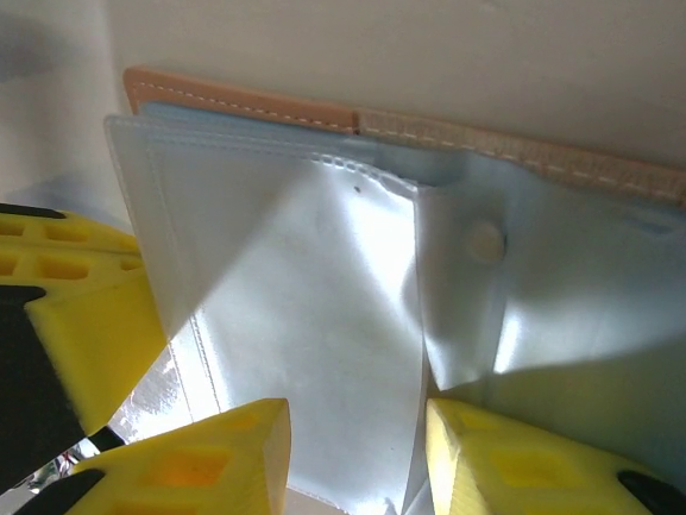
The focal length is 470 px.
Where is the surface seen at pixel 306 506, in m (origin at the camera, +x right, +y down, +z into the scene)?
(-0.012, 0.083, 0.156)

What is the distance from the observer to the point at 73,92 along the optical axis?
0.12m

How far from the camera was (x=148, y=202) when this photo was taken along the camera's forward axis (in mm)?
98

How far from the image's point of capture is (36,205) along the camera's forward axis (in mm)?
170

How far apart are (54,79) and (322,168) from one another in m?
0.09

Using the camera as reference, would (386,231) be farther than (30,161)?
No

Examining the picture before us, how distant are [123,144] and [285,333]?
0.166 feet

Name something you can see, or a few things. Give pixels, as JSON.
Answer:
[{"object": "clear pocket leaf", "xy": [309, 278]}]

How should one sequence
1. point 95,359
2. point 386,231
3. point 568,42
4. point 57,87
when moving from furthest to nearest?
point 57,87, point 95,359, point 386,231, point 568,42

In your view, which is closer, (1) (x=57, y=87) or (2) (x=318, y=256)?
(2) (x=318, y=256)

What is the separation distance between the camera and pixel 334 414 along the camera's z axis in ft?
0.35

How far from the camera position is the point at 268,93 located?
8.2 centimetres

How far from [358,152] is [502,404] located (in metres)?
0.05

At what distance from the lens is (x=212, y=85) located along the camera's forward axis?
88 mm

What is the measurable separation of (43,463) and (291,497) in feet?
0.28

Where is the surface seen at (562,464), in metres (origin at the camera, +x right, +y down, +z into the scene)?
(0.032, 0.030, 0.067)

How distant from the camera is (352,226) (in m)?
0.08

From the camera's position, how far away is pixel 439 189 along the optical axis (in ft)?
0.22
